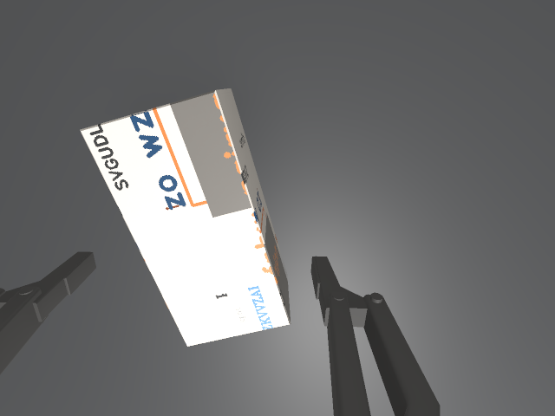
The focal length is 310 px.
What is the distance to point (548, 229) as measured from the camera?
24.5 centimetres

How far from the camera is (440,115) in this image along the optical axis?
212 mm

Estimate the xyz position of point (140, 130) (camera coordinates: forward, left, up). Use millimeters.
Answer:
(156, 69, 39)

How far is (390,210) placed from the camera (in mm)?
237

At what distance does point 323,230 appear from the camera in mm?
243

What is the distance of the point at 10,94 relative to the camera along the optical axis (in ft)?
0.671

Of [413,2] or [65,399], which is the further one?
[65,399]

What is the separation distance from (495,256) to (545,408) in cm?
20.4

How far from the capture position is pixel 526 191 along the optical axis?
0.233 meters

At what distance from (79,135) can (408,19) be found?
0.744ft

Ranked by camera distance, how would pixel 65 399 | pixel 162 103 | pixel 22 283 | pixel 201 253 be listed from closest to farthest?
1. pixel 201 253
2. pixel 162 103
3. pixel 22 283
4. pixel 65 399

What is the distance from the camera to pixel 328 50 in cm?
19.7

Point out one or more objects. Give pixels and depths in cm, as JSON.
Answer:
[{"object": "box", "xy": [197, 214], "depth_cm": 17.4}]

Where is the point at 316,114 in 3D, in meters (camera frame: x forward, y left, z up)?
(0.211, -0.027, 0.063)

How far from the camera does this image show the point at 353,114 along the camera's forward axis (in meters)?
0.211

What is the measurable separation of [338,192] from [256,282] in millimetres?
91

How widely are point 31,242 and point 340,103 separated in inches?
10.09

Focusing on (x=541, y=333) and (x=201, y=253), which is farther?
(x=541, y=333)
